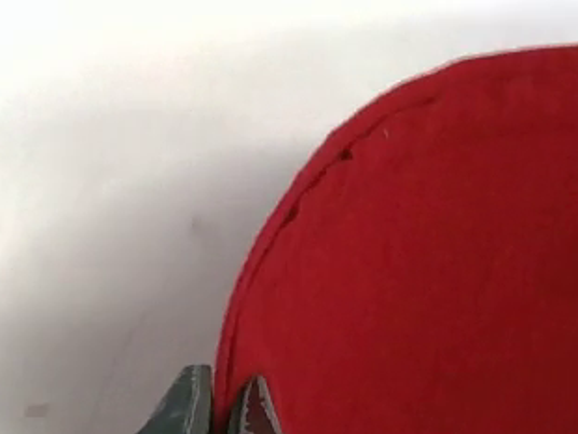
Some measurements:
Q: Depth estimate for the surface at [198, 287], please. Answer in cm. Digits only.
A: 39.2
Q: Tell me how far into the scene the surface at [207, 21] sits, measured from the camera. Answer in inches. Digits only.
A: 16.4
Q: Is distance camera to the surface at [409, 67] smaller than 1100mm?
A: Yes
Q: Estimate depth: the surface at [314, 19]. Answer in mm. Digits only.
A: 456
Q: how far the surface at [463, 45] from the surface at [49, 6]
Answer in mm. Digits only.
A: 284
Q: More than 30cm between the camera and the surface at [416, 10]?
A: Yes
